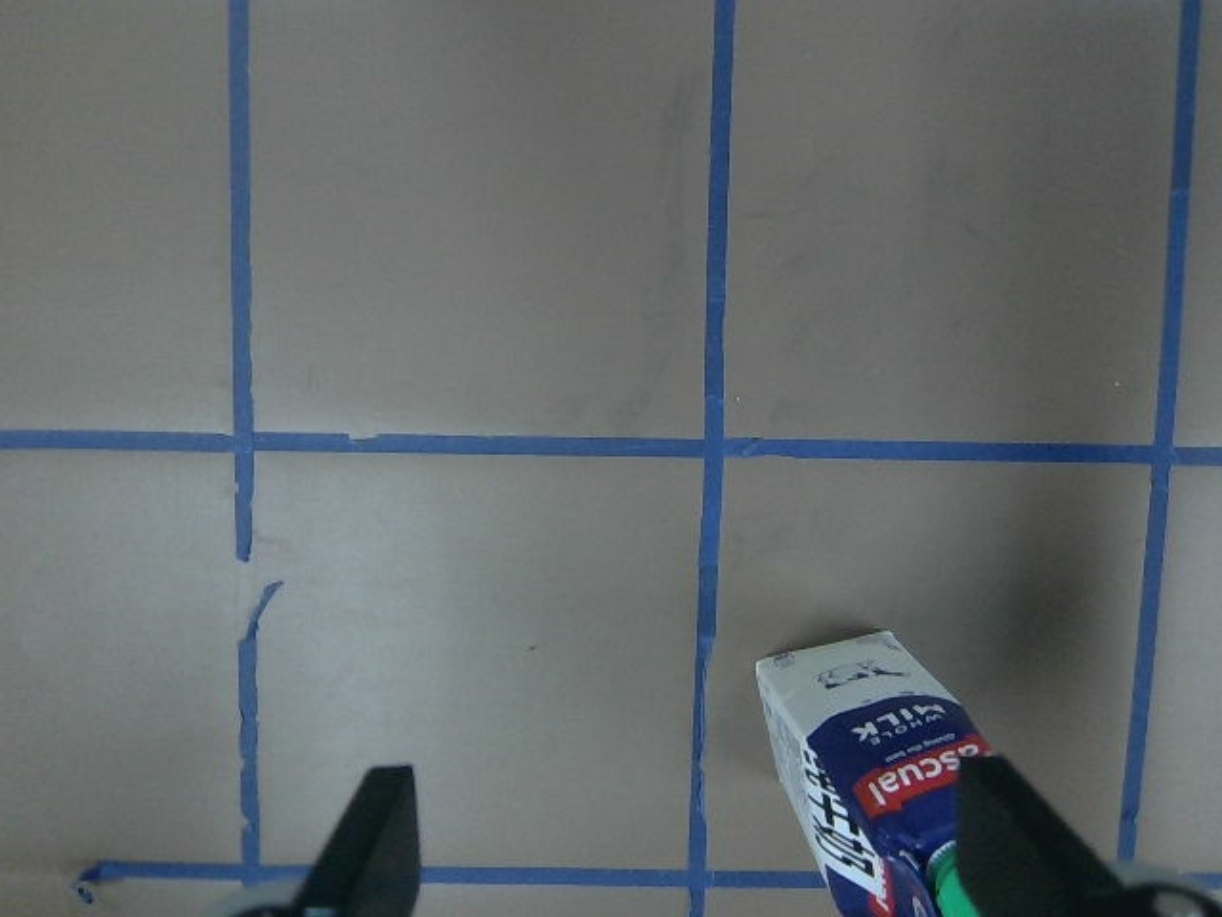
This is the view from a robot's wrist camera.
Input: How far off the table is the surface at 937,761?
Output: about 6 inches
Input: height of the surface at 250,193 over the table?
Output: about 0 inches
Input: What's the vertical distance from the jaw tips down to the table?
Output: about 12 inches
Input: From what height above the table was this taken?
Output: about 18 inches
